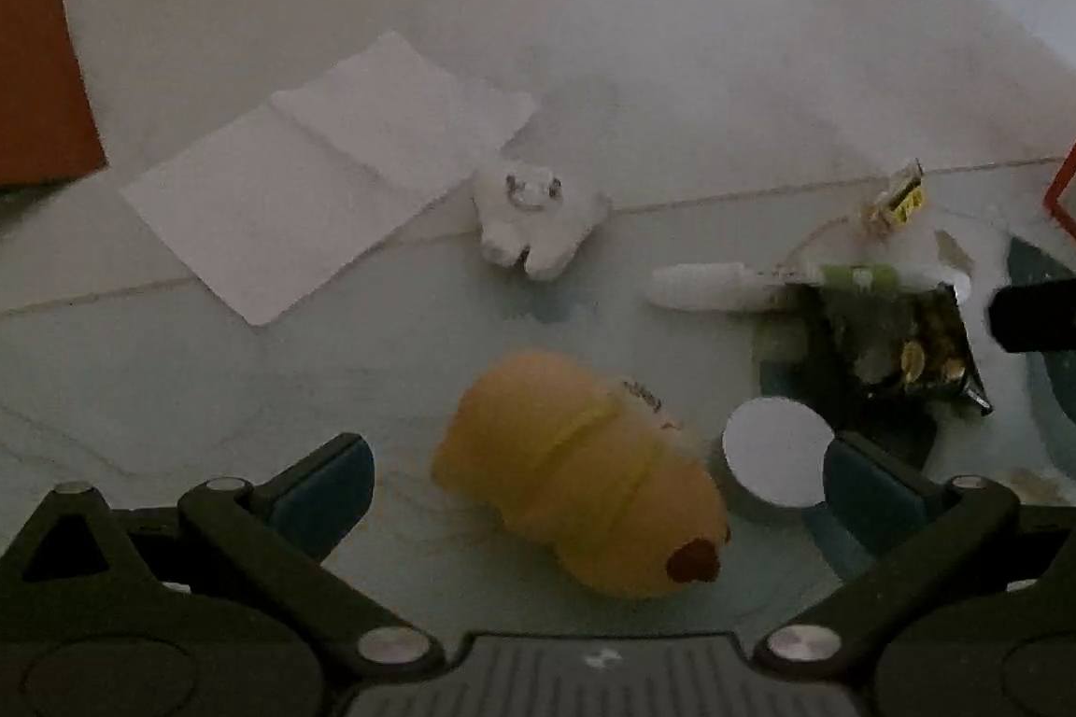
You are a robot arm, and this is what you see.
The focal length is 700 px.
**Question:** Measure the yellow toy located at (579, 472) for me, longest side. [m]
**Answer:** 0.076 m

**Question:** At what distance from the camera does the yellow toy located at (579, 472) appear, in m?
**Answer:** 0.155 m

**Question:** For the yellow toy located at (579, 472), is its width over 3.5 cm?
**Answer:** yes

